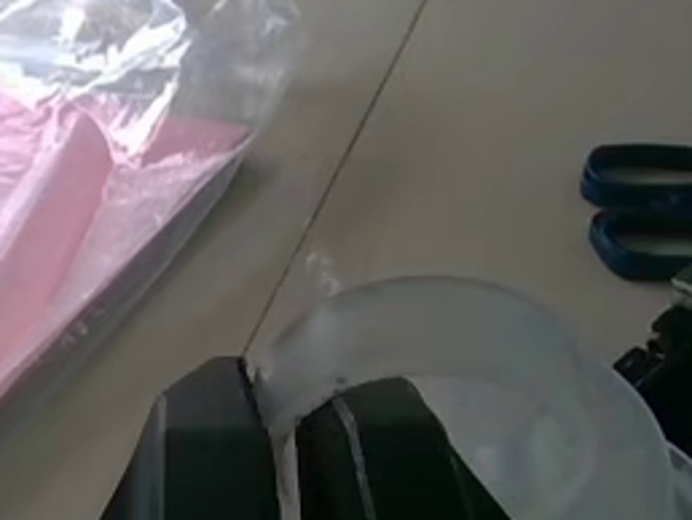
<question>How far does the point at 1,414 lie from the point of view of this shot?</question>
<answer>About 36.4 cm from the camera.</answer>
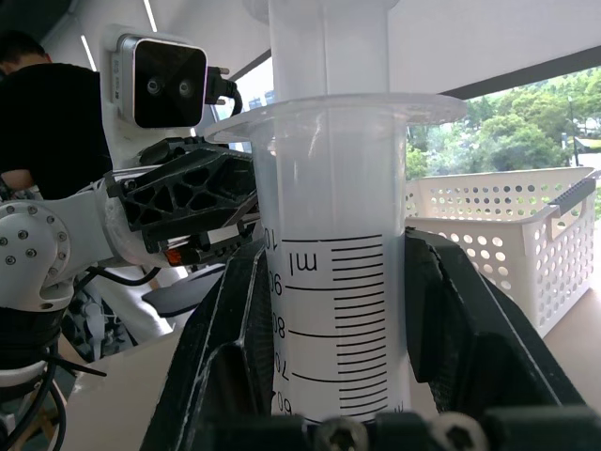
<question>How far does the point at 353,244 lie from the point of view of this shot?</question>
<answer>About 7.9 cm from the camera.</answer>
